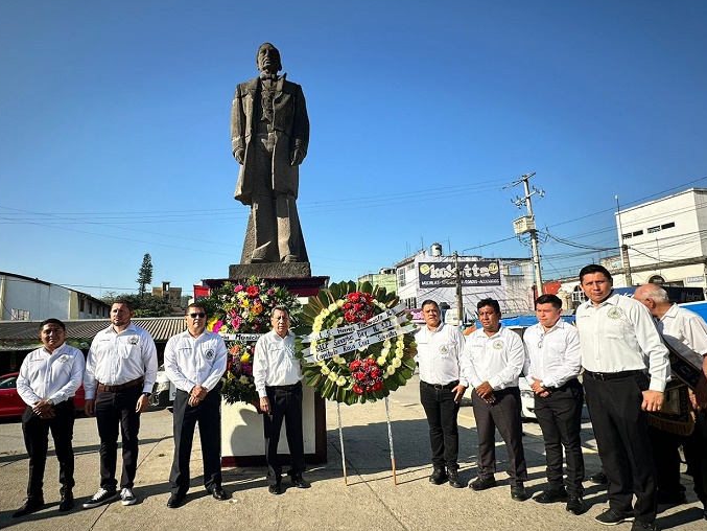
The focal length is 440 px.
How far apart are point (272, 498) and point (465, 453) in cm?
296

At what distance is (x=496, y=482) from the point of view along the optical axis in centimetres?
461

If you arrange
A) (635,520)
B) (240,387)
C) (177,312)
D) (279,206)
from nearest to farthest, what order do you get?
1. (635,520)
2. (240,387)
3. (279,206)
4. (177,312)

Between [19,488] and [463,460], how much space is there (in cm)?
526

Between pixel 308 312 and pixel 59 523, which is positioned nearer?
pixel 59 523

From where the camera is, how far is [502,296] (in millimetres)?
41766

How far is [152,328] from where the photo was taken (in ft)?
67.2

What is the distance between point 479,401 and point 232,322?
283cm

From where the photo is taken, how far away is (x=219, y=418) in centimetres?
446

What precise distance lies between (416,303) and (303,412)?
35.8 metres

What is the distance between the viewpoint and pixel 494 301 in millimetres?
4989

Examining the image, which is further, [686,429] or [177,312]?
[177,312]

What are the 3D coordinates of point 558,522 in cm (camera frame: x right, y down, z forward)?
(167, 211, 361)

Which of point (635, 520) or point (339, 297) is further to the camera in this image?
point (339, 297)

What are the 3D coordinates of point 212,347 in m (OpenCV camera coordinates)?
(-1.48, 0.86, 4.48)

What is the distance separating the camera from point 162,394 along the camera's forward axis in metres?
12.2

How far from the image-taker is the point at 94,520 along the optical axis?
3.63 metres

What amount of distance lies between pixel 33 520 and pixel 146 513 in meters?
0.99

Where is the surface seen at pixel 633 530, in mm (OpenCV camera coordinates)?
(2079, 1984, 3325)

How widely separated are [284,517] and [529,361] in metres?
2.85

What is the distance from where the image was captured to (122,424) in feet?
13.7

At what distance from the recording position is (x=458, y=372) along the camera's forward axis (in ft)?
15.9

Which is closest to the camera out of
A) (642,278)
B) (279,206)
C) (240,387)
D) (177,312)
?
(240,387)
